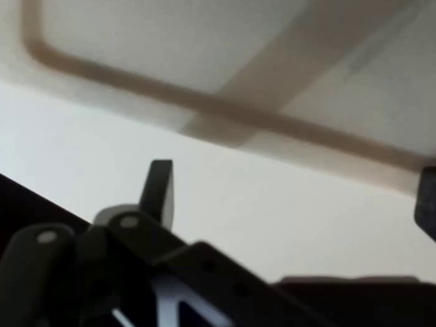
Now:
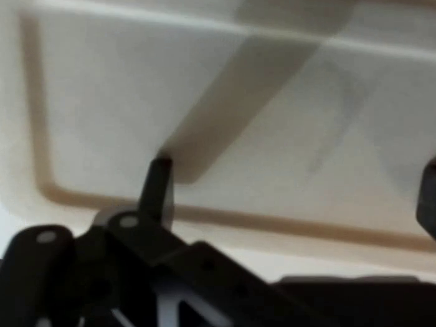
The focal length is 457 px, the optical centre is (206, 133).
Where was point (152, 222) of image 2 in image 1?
on the gripper
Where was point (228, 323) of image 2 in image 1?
on the gripper
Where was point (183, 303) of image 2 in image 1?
on the gripper
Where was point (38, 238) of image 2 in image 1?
on the gripper
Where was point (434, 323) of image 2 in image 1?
on the gripper
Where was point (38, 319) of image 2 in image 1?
on the gripper
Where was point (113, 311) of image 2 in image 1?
on the gripper
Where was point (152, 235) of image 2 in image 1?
on the gripper
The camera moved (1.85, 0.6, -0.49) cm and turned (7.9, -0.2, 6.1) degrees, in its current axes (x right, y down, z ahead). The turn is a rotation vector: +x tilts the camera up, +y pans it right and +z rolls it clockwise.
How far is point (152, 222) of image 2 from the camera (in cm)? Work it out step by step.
Match in image 1: it moves with the camera, so can't triangulate
Estimated depth: about 11.6 cm
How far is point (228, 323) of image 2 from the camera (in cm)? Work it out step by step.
Match in image 1: it moves with the camera, so can't triangulate
Estimated depth: about 7.8 cm
